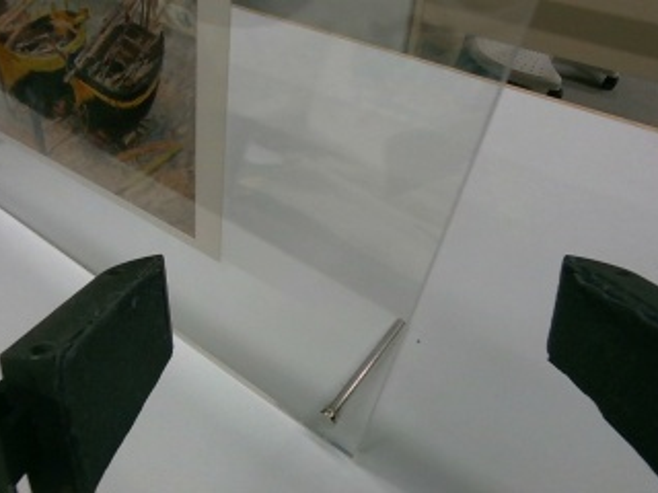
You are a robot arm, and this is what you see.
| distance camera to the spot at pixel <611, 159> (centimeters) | 34 |
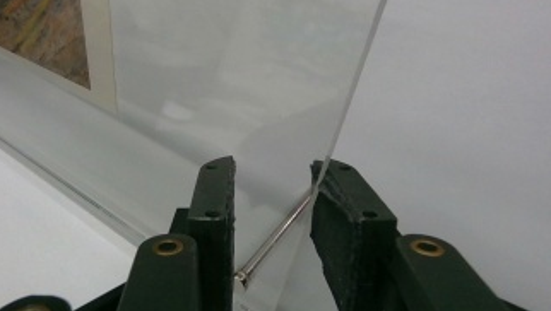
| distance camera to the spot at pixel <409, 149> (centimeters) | 19 |
